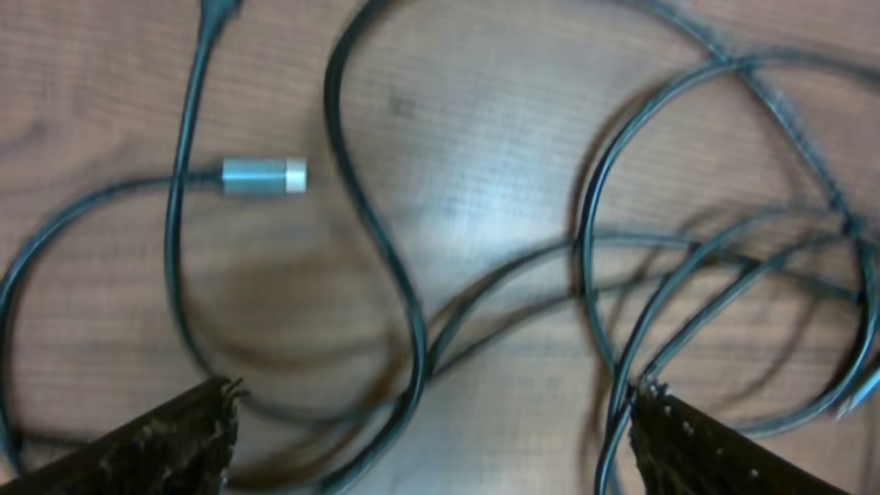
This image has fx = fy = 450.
Query: Before I pick it up, is the silver plug wider than 3cm?
Result: nope
Query: Along whichever side is longest, how long is the silver plug? Answer in cm.
Result: 3.1
